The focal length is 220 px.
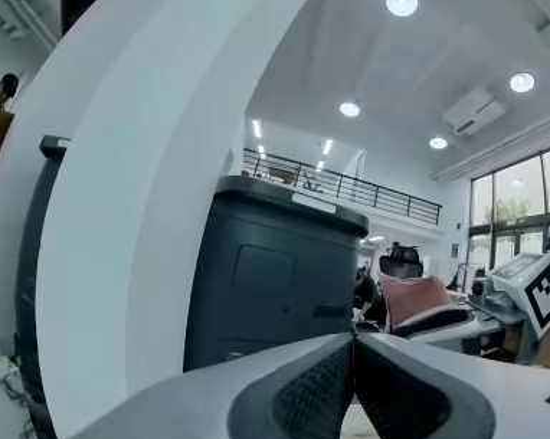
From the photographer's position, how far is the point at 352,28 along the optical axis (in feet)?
12.06

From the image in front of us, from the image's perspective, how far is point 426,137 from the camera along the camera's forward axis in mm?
5186

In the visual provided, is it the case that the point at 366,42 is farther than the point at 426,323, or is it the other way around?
the point at 366,42

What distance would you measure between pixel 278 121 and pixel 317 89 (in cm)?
181.6

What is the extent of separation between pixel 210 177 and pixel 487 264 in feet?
21.33

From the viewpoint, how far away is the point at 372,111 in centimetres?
540.3

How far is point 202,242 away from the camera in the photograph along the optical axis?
61.1cm

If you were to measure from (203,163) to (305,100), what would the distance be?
6599 mm

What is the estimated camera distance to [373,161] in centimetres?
615.2

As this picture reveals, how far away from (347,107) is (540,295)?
619.6 cm

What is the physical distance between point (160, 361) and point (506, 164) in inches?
284.63

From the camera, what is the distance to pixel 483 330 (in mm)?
127

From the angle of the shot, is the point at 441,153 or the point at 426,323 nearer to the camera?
the point at 426,323

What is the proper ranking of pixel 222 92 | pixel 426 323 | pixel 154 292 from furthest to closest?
1. pixel 222 92
2. pixel 154 292
3. pixel 426 323

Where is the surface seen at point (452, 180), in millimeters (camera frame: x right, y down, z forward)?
(5642, -1378, 5440)

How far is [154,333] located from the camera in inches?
14.21

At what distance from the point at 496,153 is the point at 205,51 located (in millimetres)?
6800

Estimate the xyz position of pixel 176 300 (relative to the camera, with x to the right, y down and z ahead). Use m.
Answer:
(-0.207, 0.159, 0.439)

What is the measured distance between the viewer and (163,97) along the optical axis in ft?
1.06

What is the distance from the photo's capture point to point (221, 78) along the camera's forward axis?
38.6 centimetres

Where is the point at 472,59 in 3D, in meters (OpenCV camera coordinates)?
(3.758, -3.518, 2.686)

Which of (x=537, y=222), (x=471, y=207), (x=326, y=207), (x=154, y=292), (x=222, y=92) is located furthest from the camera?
(x=471, y=207)

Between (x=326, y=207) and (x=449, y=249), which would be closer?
(x=326, y=207)
